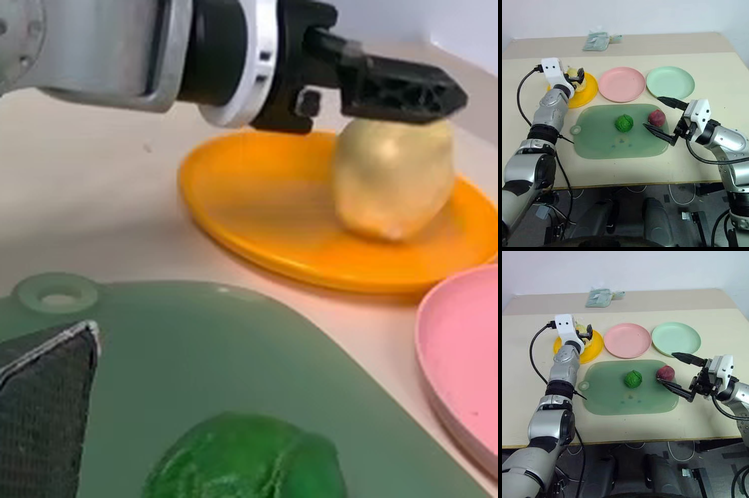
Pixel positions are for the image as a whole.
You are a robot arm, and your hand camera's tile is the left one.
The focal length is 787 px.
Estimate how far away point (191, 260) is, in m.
0.41
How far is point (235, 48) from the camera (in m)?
0.34
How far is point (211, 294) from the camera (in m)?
0.38
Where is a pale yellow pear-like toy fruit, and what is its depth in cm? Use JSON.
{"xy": [393, 177], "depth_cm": 44.0}
